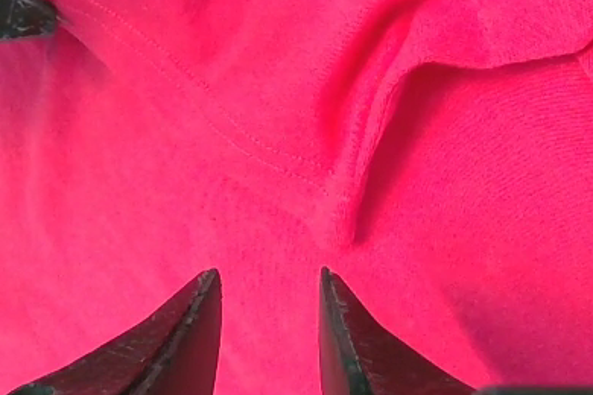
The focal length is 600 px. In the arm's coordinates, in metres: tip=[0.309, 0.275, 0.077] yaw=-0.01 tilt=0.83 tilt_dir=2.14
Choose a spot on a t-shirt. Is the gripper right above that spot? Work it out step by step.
T-shirt: at (456, 78)
Going straight down, the gripper lands at: (365, 235)
Gap right in the picture ≈ 0.028 m
Gap up in the picture ≈ 0.050 m
Picture right, in the arm's axes = (cos(yaw), sin(yaw)) = (cos(-0.01), sin(-0.01)) = (1.000, -0.010)
Picture up, in the arm's axes = (-sin(yaw), cos(yaw)) = (0.010, 1.000)
Move = gap right × picture right + gap up × picture up = 0.028 × (1.000, -0.010) + 0.050 × (0.010, 1.000) = (0.029, 0.050) m
Goal = tip + move = (0.309, 0.275) + (0.029, 0.050) = (0.338, 0.325) m
Distance to move = √(0.029² + 0.050²) = 0.058 m
Lined up (within 0.02 m)? 0.058 ≥ 0.02, so no
